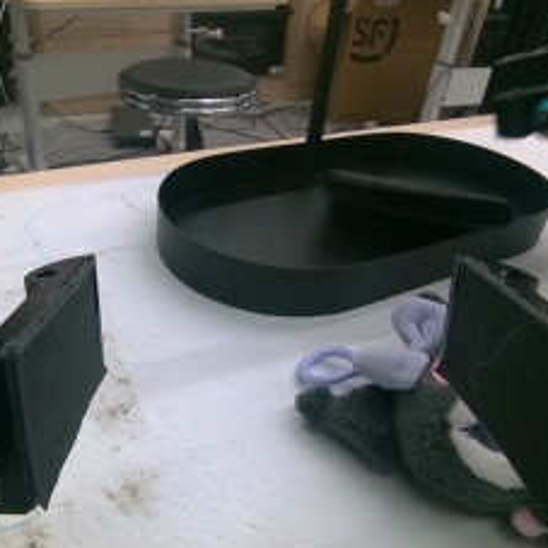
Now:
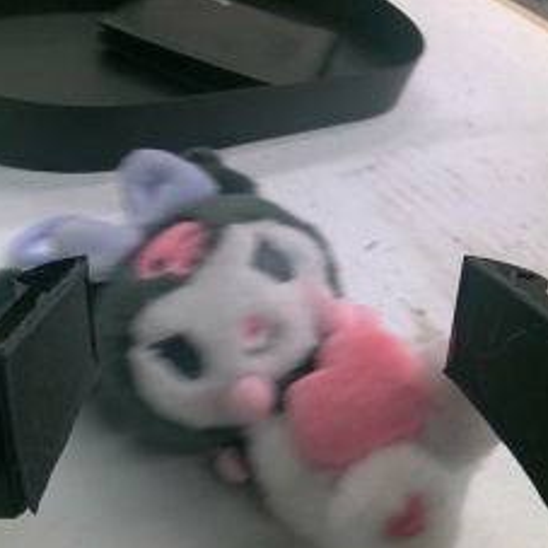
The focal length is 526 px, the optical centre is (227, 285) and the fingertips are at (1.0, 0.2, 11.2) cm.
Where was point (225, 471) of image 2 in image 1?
[522, 527]
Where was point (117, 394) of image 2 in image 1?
[443, 465]
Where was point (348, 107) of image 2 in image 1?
[506, 247]
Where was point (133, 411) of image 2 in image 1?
[457, 478]
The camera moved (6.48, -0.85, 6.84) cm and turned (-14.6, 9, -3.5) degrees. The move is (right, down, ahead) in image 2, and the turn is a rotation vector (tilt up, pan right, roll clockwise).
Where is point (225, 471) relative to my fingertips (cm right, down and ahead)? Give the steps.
In image 1: (522, 527)
Lens distortion: small
With the camera's turn undone = (522, 527) rotated by (14.6, -9, 3.5) degrees = (394, 381)
Shift in x = 394 − 225 = 169 px
Pixels from centre = 394 − 227 = 167 px
Depth = (focal length × move right − pixels from centre × move ahead) / shift = (526 × 6.48 − 167 × 6.84) / 169 = (3408.48 − 1142.28) / 169 = 2266.2 / 169 = 13.4 cm
Right of the camera = (x − centre x) × depth / focal length = (225 − 227) × 13.4 / 526 = -0.1 cm
Down from the camera = (y − centre y) × depth / focal length = (471 − 285) × 13.4 / 526 = 4.7 cm
From the fingertips = (right, down, depth) − fingertips = (-0.1, 4.7, 13.4) − (1.0, 0.2, 11.2) = (-1.1, 4.5, 2.2) cm
Between the fingers? no
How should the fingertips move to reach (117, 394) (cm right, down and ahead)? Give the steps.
In image 1: (443, 465)
Lens distortion: small
With the camera's turn undone = (443, 465) rotated by (14.6, -9, 3.5) degrees = (337, 328)
Shift in x = 337 − 117 = 220 px
Pixels from centre = 337 − 227 = 110 px
Depth = (focal length × move right − pixels from centre × move ahead) / shift = (526 × 6.48 − 110 × 6.84) / 220 = (3408.48 − 752.4) / 220 = 2656.08 / 220 = 12.1 cm
Right of the camera = (x − centre x) × depth / focal length = (117 − 227) × 12.1 / 526 = -2.5 cm
Down from the camera = (y − centre y) × depth / focal length = (394 − 285) × 12.1 / 526 = 2.5 cm
From the fingertips = (right, down, depth) − fingertips = (-2.5, 2.5, 12.1) − (1.0, 0.2, 11.2) = (-3.5, 2.3, 0.9) cm
Between the fingers? no
